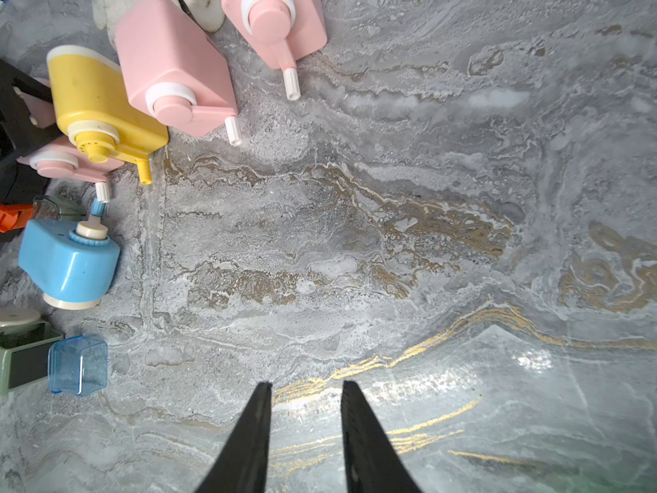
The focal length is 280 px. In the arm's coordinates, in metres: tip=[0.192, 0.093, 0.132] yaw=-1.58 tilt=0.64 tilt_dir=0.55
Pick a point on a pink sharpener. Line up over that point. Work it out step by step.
Pink sharpener: pixel (174, 67)
Going straight down, the gripper lands at: (370, 323)
Offset right in the picture ~ -0.121 m
Offset up in the picture ~ 0.169 m
Picture right, in the arm's axes = (cos(yaw), sin(yaw)) = (cos(-1.58), sin(-1.58)) = (-0.009, -1.000)
Picture up, in the arm's axes = (-sin(yaw), cos(yaw)) = (1.000, -0.009)
Move = offset right * picture right + offset up * picture up = -0.121 * (-0.009, -1.000) + 0.169 * (1.000, -0.009) = (0.170, 0.119) m
New position = tip + move = (0.192, 0.093) + (0.170, 0.119) = (0.362, 0.212) m
Distance to move = sqrt(0.170**2 + 0.119**2) = 0.208 m
Lined up before moving (within 0.02 m)? 0.208 >= 0.02, so no
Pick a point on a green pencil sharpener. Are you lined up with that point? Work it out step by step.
Green pencil sharpener: pixel (13, 343)
Going straight down, the gripper lands at: (370, 323)
Offset right in the picture ~ -0.400 m
Offset up in the picture ~ -0.048 m
Picture right, in the arm's axes = (cos(yaw), sin(yaw)) = (cos(-1.58), sin(-1.58)) = (-0.009, -1.000)
Picture up, in the arm's axes = (-sin(yaw), cos(yaw)) = (1.000, -0.009)
Move = offset right * picture right + offset up * picture up = -0.400 * (-0.009, -1.000) + (-0.048) * (1.000, -0.009) = (-0.044, 0.400) m
New position = tip + move = (0.192, 0.093) + (-0.044, 0.400) = (0.148, 0.493) m
Distance to move = sqrt((-0.044)**2 + 0.400**2) = 0.402 m
Lined up (within 0.02 m)? 0.402 >= 0.02, so no
